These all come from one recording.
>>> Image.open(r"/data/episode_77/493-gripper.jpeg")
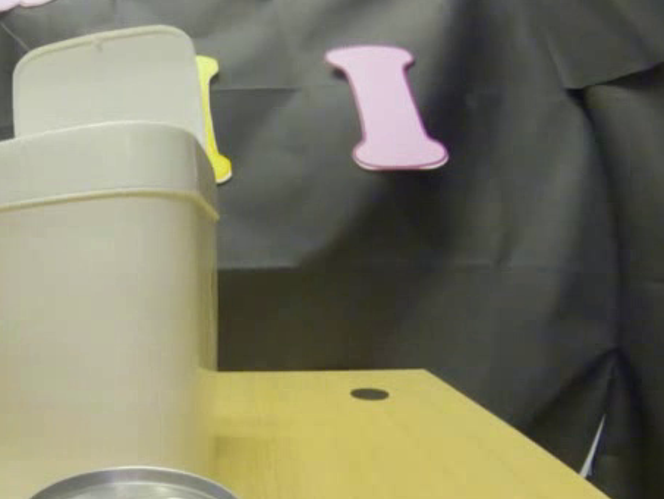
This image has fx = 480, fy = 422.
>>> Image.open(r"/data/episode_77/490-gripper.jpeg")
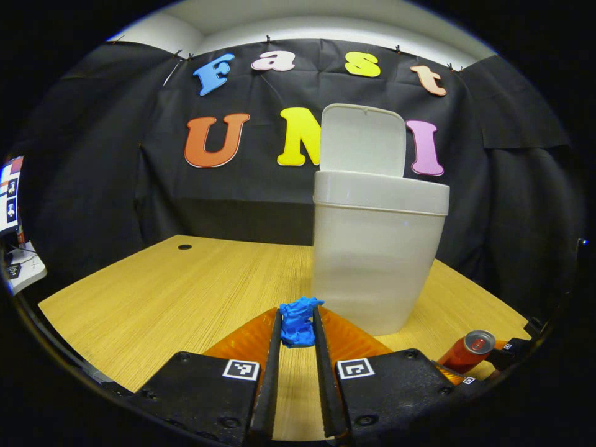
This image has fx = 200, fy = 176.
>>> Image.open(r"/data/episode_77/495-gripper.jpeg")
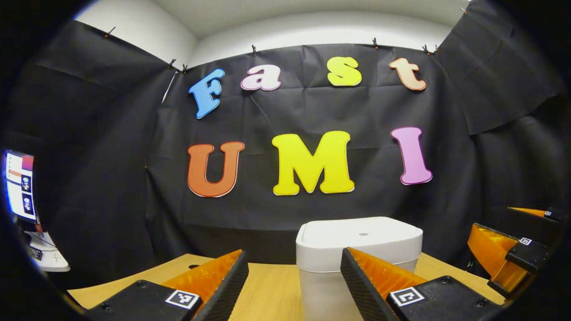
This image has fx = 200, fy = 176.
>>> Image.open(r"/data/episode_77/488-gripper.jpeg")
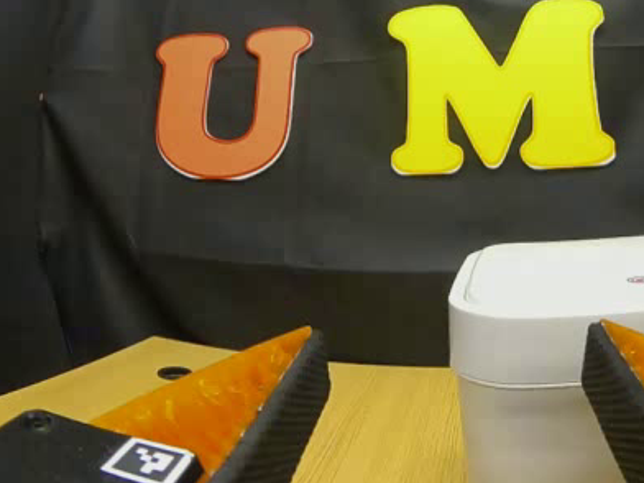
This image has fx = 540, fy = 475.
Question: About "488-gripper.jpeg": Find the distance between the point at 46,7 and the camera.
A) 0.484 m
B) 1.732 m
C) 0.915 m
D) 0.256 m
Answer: C) 0.915 m

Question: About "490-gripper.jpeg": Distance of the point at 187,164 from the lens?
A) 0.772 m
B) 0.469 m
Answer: A) 0.772 m

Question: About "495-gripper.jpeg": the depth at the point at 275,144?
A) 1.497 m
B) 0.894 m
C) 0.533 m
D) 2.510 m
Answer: B) 0.894 m

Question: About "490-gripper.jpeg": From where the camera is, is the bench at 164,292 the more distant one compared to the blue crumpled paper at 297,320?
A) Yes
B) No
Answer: A) Yes

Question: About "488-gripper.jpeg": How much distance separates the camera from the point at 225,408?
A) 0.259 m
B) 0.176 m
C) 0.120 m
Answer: C) 0.120 m

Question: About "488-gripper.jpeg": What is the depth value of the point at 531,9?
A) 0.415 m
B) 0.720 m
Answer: B) 0.720 m

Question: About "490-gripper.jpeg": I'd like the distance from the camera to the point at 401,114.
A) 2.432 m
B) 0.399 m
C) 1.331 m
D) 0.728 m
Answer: D) 0.728 m

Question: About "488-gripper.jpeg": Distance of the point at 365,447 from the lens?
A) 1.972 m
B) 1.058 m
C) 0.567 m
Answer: C) 0.567 m

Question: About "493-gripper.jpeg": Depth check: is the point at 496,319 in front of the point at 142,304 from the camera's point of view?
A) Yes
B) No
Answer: B) No

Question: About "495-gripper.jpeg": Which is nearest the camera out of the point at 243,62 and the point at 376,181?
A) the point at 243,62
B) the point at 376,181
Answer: B) the point at 376,181

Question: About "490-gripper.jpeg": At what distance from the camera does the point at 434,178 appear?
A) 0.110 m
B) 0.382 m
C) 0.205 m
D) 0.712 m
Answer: D) 0.712 m

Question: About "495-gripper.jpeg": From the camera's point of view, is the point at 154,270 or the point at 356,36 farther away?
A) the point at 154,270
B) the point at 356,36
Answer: B) the point at 356,36

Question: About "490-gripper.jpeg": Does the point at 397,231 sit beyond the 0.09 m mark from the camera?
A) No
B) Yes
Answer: B) Yes

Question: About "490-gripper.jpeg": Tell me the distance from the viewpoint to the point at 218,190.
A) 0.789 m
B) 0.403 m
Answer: A) 0.789 m

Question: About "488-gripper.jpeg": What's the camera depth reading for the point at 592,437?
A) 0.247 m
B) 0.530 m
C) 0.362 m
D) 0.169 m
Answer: A) 0.247 m

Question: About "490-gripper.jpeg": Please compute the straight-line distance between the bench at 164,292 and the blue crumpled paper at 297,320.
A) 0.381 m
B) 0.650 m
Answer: A) 0.381 m

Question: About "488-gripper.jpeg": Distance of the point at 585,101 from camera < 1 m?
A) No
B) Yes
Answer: B) Yes

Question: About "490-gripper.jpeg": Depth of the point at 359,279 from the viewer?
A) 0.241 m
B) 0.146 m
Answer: A) 0.241 m

